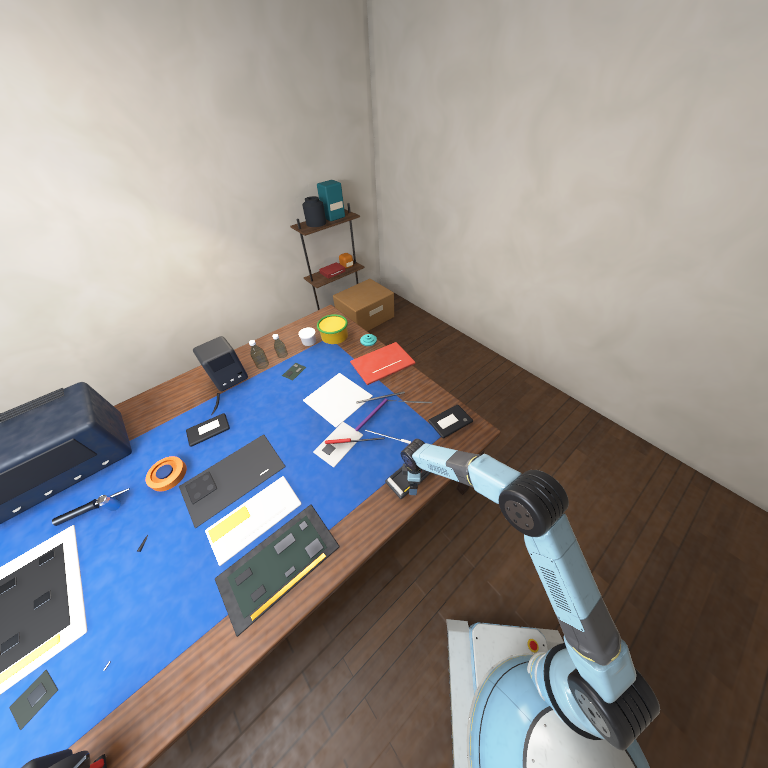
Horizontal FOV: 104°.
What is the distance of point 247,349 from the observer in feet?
6.55

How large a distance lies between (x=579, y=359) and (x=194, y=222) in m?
3.15

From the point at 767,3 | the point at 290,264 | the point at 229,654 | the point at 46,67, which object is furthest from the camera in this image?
the point at 290,264

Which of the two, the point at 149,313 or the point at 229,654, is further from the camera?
the point at 149,313

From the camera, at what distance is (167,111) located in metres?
1.87

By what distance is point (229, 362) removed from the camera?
1.65m

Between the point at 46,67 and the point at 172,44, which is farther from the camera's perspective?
the point at 172,44

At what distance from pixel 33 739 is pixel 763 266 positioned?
3266 millimetres

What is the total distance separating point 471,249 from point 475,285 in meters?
0.32

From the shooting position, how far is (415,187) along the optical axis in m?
2.71

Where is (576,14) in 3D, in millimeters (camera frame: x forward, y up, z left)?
(1461, 1807, -942)

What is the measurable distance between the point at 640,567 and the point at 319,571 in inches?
72.86

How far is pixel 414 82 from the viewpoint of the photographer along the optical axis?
2.24 metres

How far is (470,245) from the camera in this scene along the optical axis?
101.29 inches

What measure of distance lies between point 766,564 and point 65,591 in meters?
3.42

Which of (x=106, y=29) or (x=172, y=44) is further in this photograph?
(x=172, y=44)

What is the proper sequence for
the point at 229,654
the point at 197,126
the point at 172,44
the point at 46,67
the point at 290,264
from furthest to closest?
the point at 290,264, the point at 197,126, the point at 172,44, the point at 46,67, the point at 229,654

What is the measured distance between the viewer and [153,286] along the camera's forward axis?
91.60 inches

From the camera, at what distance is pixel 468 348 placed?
301.7 cm

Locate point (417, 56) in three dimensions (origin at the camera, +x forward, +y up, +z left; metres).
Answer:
(2.127, 2.333, -0.239)

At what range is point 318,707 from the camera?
4.578 feet

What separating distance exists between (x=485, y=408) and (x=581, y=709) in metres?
1.91

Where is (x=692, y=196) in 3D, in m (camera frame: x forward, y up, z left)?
(1.468, 0.922, -1.517)
